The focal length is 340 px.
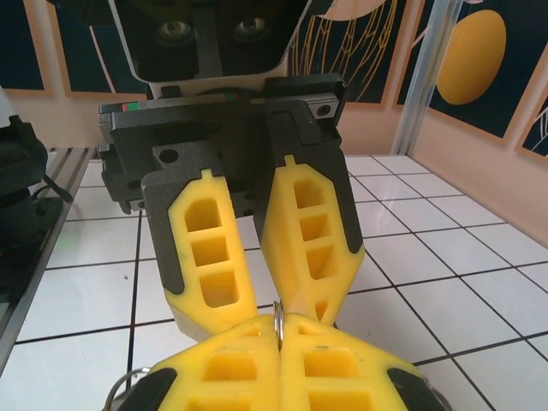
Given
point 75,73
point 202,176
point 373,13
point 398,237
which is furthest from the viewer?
point 373,13

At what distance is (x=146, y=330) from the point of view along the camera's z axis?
32.4 centimetres

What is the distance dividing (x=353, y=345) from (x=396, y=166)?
0.746 metres

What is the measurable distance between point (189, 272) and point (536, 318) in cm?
45.4

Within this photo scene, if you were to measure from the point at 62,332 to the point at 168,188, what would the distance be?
0.292 meters

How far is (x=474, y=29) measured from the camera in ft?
2.208

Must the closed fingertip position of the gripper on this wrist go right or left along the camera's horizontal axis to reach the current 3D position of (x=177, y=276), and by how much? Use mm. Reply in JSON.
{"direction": "left", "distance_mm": 30}

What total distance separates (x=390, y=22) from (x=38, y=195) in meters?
0.742

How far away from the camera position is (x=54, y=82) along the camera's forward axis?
60.1cm

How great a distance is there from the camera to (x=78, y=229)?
44.7 cm

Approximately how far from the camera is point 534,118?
0.575 meters

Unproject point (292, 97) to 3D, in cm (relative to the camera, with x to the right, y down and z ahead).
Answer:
(0.8, -4.6, 13.9)

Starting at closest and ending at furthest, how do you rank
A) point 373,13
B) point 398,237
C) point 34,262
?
point 34,262, point 398,237, point 373,13

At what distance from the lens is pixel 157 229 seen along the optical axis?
0.331 ft

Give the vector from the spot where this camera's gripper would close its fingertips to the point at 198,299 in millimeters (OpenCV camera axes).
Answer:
(-24, -8, 6)

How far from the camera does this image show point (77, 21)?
0.566 m

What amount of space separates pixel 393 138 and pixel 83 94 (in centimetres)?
70.8

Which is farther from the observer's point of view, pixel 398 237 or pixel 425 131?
pixel 425 131

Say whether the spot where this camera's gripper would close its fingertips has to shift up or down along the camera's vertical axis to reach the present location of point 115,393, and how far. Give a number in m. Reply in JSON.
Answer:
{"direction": "down", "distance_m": 0.110}

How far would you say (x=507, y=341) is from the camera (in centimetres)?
35.8

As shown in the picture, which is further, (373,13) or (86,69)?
(373,13)

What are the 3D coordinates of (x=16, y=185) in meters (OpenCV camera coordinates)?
(-0.269, -0.025, 0.351)

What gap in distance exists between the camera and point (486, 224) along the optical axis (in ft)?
1.870

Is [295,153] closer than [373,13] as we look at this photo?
Yes

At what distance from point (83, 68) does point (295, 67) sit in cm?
40.6

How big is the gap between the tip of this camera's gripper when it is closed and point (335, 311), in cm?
2.4

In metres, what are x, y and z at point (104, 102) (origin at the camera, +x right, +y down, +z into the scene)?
(-0.323, -0.203, 0.640)
